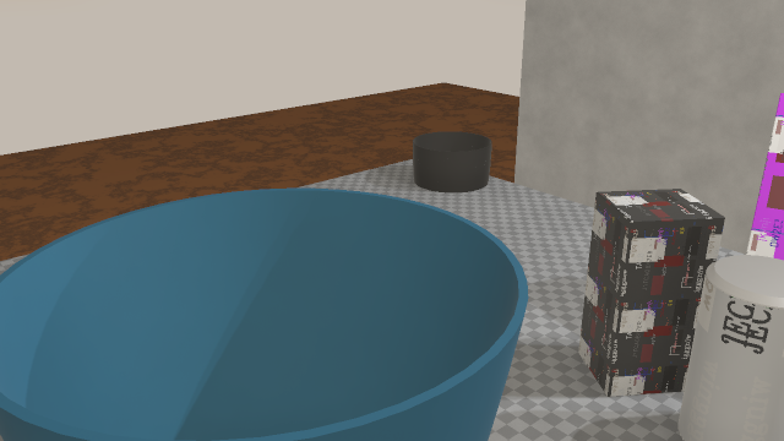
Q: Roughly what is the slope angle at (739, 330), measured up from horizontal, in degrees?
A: 90 deg
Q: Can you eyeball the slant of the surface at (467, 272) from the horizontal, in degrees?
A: 80 deg
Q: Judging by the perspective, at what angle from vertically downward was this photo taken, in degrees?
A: 69 deg
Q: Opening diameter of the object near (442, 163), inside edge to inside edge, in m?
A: 0.107m
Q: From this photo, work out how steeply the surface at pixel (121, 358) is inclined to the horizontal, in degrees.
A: 79 deg
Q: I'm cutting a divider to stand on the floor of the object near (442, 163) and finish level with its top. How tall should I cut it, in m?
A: 0.050m
